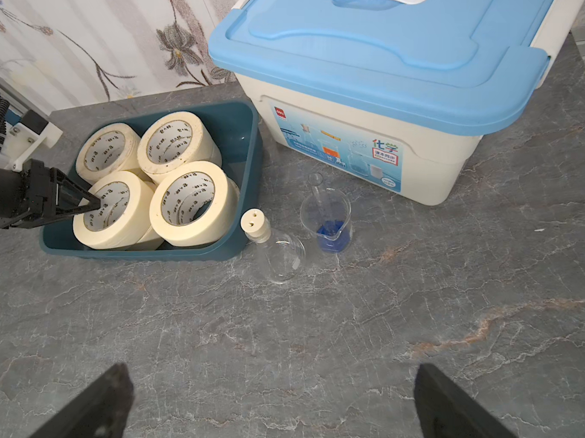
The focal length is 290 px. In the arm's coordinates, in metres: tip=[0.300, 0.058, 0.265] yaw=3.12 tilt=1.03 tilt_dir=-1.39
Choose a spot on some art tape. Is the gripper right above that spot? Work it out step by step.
Art tape: pixel (204, 231)
Spot straight below the gripper: (346, 394)
Gap right in the image ~ -0.151 m
Gap up in the image ~ 0.166 m
Image right, in the arm's axes = (cos(yaw), sin(yaw)) = (cos(3.12), sin(3.12)) = (-1.000, 0.022)
Image up, in the arm's axes = (-sin(yaw), cos(yaw)) = (-0.022, -1.000)
Move = gap right * image right + gap up * image up = -0.151 * (-1.000, 0.022) + 0.166 * (-0.022, -1.000) = (0.147, -0.169) m
Target = tip + move = (0.300, 0.058) + (0.147, -0.169) = (0.447, -0.111) m
Distance to move = sqrt(0.147**2 + (-0.169)**2) = 0.224 m
Lined up (within 0.02 m)? 0.224 >= 0.02, so no
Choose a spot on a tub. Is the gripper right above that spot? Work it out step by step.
Tub: pixel (385, 79)
Spot straight below the gripper: (346, 394)
Gap right in the image ~ 0.073 m
Gap up in the image ~ 0.211 m
Image right, in the arm's axes = (cos(yaw), sin(yaw)) = (cos(3.12), sin(3.12)) = (-1.000, 0.022)
Image up, in the arm's axes = (-sin(yaw), cos(yaw)) = (-0.022, -1.000)
Move = gap right * image right + gap up * image up = 0.073 * (-1.000, 0.022) + 0.211 * (-0.022, -1.000) = (-0.078, -0.209) m
Target = tip + move = (0.300, 0.058) + (-0.078, -0.209) = (0.222, -0.151) m
Distance to move = sqrt((-0.078)**2 + (-0.209)**2) = 0.223 m
Lined up (within 0.02 m)? 0.223 >= 0.02, so no
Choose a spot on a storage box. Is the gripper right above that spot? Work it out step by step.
Storage box: pixel (142, 254)
Spot straight below the gripper: (346, 394)
Gap right in the image ~ -0.246 m
Gap up in the image ~ 0.152 m
Image right, in the arm's axes = (cos(yaw), sin(yaw)) = (cos(3.12), sin(3.12)) = (-1.000, 0.022)
Image up, in the arm's axes = (-sin(yaw), cos(yaw)) = (-0.022, -1.000)
Move = gap right * image right + gap up * image up = -0.246 * (-1.000, 0.022) + 0.152 * (-0.022, -1.000) = (0.243, -0.157) m
Target = tip + move = (0.300, 0.058) + (0.243, -0.157) = (0.543, -0.099) m
Distance to move = sqrt(0.243**2 + (-0.157)**2) = 0.289 m
Lined up (within 0.02 m)? 0.289 >= 0.02, so no
